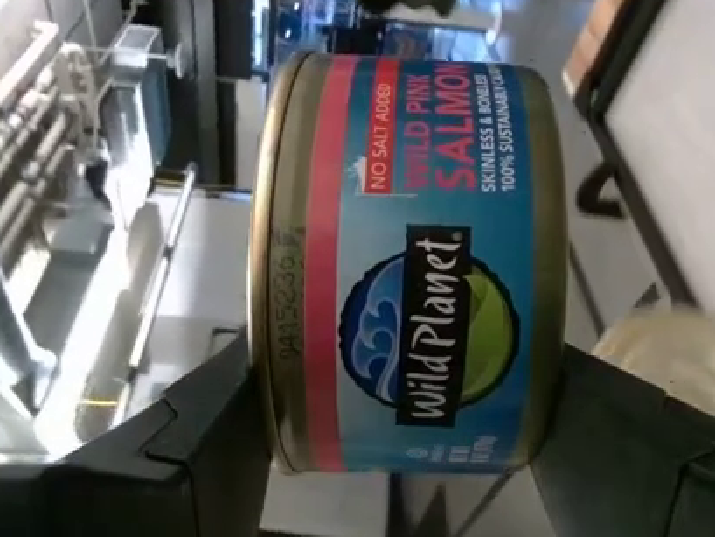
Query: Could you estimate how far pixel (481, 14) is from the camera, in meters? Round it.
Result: 3.7m
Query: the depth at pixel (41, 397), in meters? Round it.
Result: 3.0m
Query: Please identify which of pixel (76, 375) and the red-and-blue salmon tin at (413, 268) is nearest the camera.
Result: the red-and-blue salmon tin at (413, 268)
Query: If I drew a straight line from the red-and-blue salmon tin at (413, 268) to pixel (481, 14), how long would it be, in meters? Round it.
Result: 4.1m
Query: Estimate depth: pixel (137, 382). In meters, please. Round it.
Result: 4.0m
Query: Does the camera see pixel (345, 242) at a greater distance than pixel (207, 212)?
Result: no
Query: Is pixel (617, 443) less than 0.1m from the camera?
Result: yes
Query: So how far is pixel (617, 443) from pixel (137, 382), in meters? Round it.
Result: 4.4m
